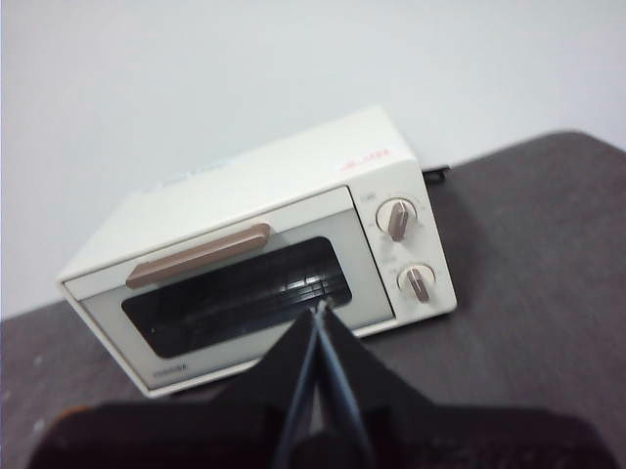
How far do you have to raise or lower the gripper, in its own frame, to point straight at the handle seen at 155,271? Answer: down by 9.9 cm
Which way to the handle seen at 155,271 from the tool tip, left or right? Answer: left
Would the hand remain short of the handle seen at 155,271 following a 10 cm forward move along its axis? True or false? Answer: true
